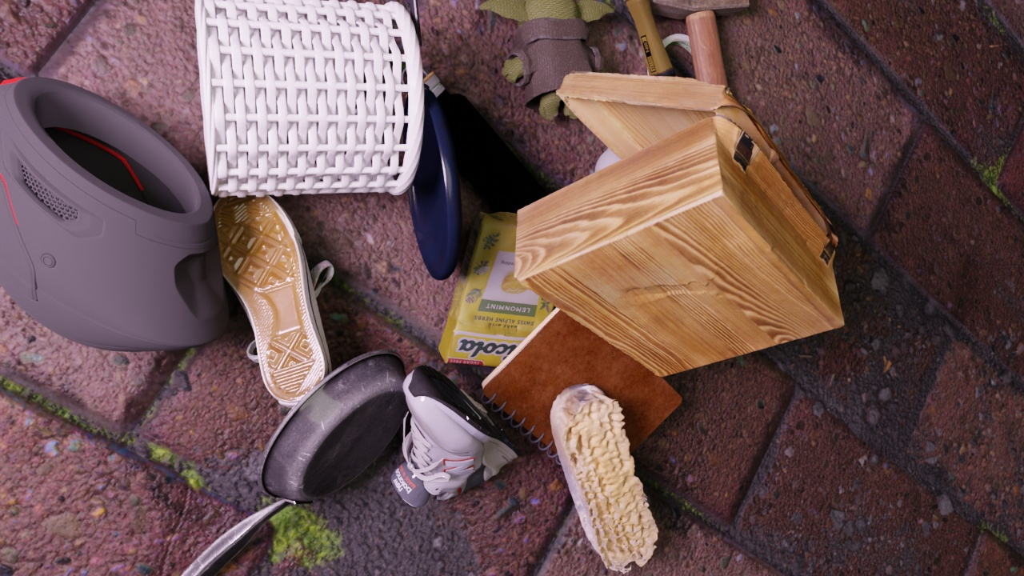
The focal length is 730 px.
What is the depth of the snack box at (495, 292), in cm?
84.8
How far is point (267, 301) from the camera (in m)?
0.711
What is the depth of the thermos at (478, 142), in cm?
85.2
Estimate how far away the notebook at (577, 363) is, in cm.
88.8
